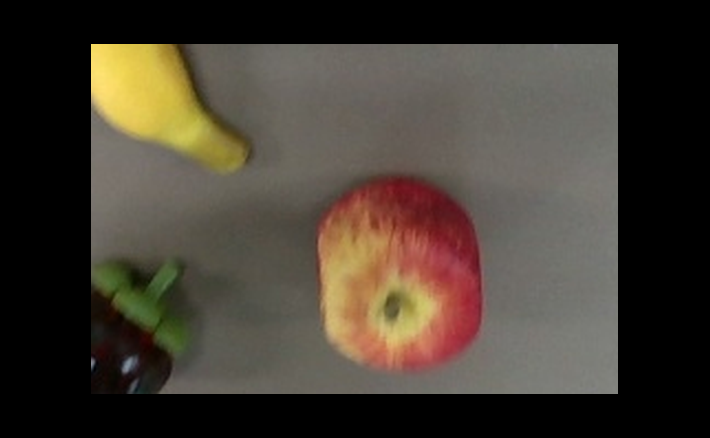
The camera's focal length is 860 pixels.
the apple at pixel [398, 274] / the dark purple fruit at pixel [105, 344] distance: 0.129 m
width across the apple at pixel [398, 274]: 0.062 m
